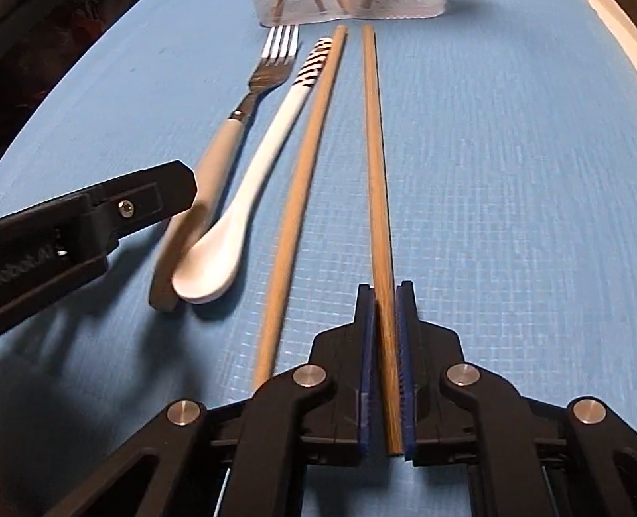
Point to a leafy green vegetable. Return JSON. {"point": null}
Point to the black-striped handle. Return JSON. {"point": [252, 189]}
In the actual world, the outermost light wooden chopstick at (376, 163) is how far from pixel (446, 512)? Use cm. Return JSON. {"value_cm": 13.3}
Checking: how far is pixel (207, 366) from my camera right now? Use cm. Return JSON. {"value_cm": 13.3}
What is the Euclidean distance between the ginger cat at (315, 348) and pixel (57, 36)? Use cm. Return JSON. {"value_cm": null}
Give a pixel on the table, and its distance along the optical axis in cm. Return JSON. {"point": [517, 163], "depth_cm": 15.1}
